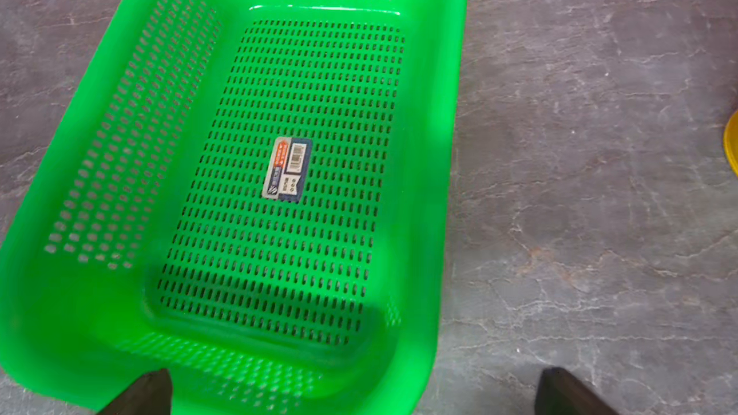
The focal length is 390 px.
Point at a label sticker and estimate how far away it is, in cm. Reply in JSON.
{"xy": [282, 187], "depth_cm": 33.1}
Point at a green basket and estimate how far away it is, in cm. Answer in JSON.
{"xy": [286, 25], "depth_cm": 40.1}
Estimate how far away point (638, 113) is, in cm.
31.5
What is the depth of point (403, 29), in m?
0.376
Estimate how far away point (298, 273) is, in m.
0.301
